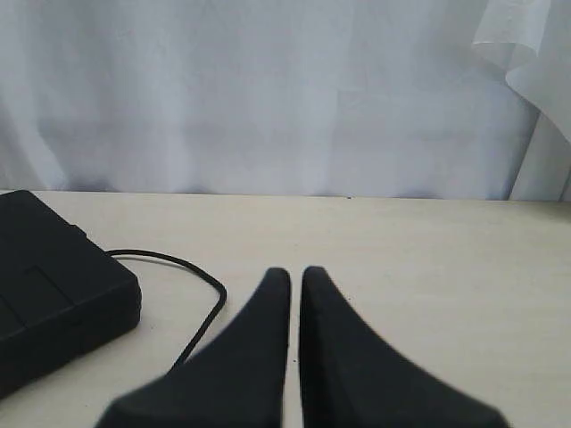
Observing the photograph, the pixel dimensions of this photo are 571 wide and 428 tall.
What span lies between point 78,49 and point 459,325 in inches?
23.93

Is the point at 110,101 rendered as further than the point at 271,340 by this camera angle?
Yes

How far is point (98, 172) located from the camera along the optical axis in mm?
721

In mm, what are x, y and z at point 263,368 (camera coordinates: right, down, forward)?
(-3, 26, 68)

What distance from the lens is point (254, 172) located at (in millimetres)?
717

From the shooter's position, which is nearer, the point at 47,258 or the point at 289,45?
the point at 47,258

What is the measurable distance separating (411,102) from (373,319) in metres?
0.35

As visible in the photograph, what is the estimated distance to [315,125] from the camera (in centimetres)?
67.5

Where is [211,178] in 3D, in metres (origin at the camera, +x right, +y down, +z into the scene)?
(-0.120, -0.029, 0.724)

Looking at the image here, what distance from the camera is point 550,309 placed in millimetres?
486

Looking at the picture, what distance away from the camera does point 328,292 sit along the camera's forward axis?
0.10 metres

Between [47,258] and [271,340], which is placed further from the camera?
[47,258]

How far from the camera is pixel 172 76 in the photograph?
25.22 inches

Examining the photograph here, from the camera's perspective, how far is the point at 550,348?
17.00 inches

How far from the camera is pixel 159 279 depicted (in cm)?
51.2

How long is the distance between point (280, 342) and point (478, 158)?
70.8cm

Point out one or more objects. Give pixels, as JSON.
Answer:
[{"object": "cord", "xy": [206, 277]}]

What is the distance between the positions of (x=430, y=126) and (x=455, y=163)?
8.2cm
